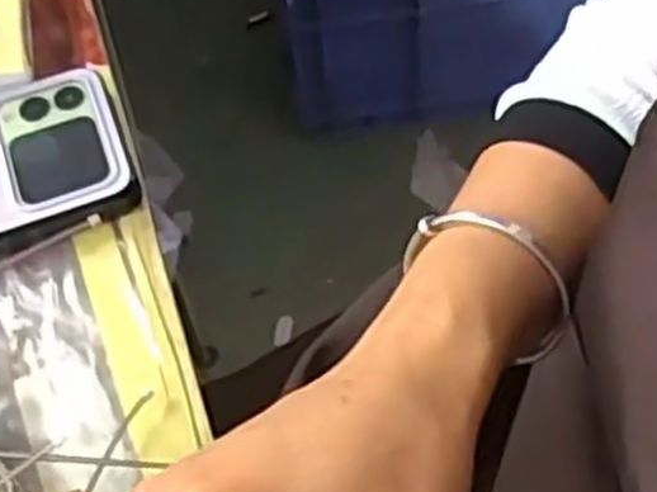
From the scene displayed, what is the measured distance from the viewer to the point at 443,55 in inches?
48.55

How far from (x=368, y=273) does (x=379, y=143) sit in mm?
187

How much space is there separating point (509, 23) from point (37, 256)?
865mm

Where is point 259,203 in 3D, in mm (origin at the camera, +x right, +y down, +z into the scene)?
(-91, -56, 1306)

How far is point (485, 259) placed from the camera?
286mm

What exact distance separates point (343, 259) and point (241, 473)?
1017 millimetres

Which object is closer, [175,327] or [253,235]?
[175,327]

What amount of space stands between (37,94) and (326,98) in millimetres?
818

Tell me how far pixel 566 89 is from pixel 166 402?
0.202m

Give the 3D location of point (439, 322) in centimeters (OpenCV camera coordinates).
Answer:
(3.0, 2.1, 26.4)

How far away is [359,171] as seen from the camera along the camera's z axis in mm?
1296

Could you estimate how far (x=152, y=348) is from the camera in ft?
1.370

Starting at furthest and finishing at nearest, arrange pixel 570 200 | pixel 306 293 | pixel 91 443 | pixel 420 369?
pixel 306 293
pixel 91 443
pixel 570 200
pixel 420 369

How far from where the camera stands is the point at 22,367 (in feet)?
1.380

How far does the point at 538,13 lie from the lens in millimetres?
1154

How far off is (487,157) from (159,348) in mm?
160

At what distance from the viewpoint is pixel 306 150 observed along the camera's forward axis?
4.409 feet

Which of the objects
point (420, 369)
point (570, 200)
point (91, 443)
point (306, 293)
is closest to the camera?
point (420, 369)

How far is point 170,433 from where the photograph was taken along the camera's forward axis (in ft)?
1.300

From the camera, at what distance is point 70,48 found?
0.529 metres

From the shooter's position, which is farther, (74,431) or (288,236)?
(288,236)

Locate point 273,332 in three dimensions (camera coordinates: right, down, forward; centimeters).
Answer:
(-6.8, 10.8, 123.3)
